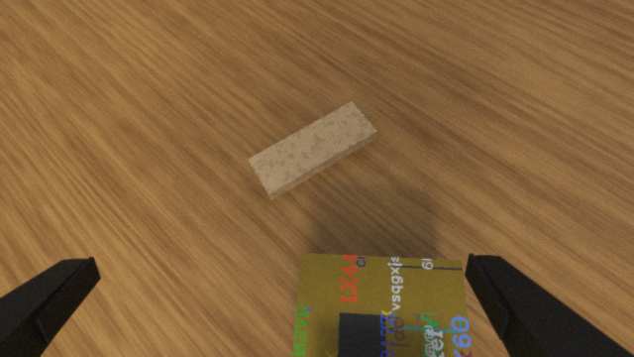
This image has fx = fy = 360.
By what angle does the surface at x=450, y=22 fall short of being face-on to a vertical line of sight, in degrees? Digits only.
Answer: 0
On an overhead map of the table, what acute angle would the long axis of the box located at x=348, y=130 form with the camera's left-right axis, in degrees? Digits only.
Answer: 32
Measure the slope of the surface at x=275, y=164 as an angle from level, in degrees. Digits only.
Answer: 0
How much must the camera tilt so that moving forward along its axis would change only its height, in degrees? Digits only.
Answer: 25
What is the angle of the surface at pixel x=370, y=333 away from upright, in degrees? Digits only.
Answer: 90
